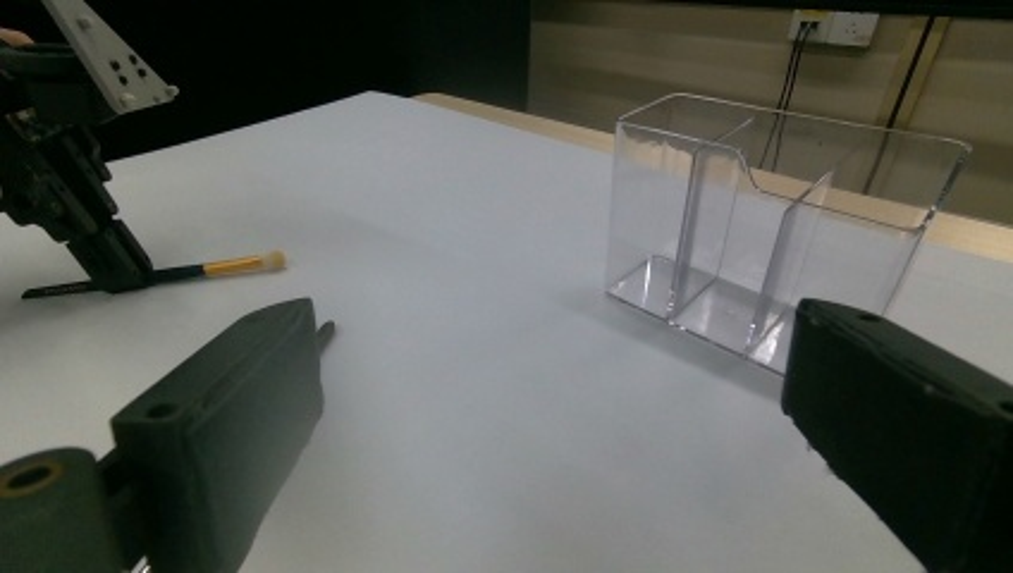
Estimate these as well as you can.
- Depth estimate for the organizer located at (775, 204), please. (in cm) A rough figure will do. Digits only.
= 21
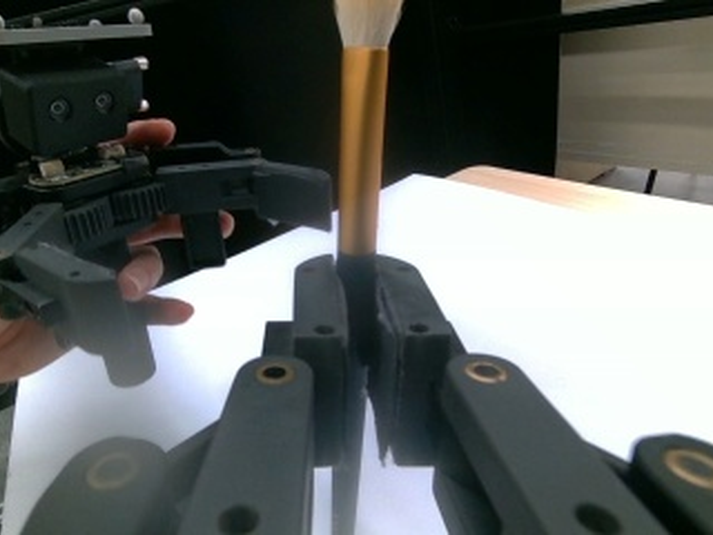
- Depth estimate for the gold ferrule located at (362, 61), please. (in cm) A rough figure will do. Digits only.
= 7
